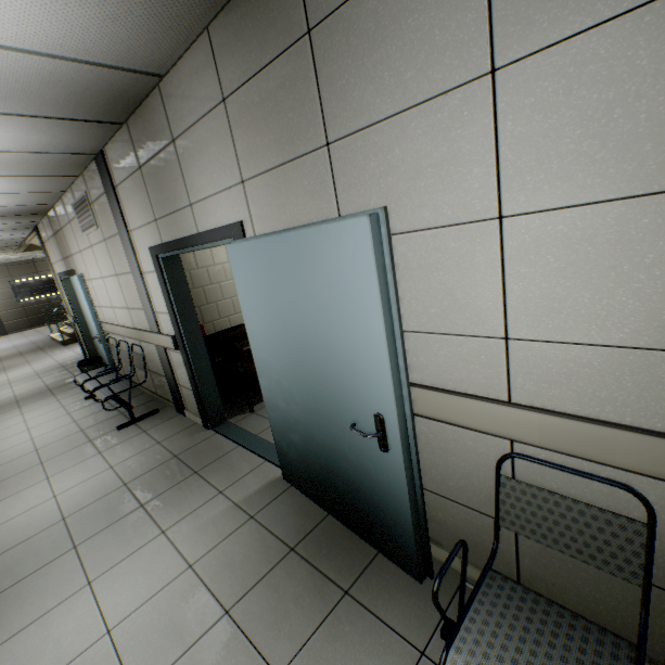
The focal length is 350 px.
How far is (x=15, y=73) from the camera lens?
7.18ft

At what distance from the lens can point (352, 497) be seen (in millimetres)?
2262

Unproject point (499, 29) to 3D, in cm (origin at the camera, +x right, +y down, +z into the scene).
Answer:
(55, -100, 112)

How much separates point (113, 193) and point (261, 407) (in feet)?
10.0

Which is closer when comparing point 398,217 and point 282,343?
point 398,217

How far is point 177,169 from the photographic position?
9.38ft

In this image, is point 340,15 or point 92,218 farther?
point 92,218

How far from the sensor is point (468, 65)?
3.99 ft

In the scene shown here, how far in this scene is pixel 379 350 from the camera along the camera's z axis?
1639 millimetres

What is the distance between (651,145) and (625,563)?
143cm

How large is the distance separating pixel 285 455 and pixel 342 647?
131 cm

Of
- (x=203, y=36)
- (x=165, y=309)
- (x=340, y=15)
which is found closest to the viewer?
(x=340, y=15)

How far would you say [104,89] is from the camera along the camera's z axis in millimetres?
2559

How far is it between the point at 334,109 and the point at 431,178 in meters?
0.63

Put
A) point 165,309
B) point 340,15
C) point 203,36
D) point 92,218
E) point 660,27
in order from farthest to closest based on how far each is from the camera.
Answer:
point 92,218 → point 165,309 → point 203,36 → point 340,15 → point 660,27

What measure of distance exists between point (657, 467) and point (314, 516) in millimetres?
2134

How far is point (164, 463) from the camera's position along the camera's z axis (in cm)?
370

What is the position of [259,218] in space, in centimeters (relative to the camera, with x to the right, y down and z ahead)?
(-48, -76, 231)

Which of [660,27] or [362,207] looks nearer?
[660,27]

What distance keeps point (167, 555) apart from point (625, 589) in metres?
2.69

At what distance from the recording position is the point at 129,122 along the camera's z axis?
10.4ft

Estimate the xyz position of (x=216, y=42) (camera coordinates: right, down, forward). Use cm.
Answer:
(-69, -174, 207)

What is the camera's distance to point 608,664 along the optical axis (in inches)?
46.0
